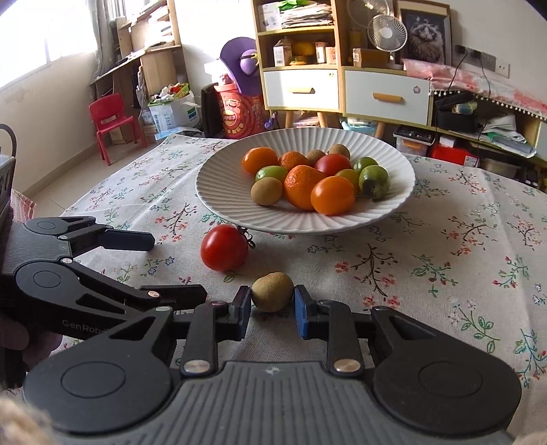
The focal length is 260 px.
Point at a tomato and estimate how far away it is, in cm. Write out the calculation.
Position in the image: (225, 248)
Edges: (200, 248), (248, 248)
Span in the image = 248 − 200 = 48 px
Actual span ≈ 3.6 cm
Depth = focal length × actual span / span in the image = 260 × 3.6 / 48 = 19.5 cm
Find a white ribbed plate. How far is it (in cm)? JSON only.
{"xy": [223, 184], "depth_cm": 23.7}
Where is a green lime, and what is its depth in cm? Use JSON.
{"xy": [373, 178], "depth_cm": 18.6}
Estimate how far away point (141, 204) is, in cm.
29.5
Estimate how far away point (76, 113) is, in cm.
161.5
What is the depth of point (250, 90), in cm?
115.9
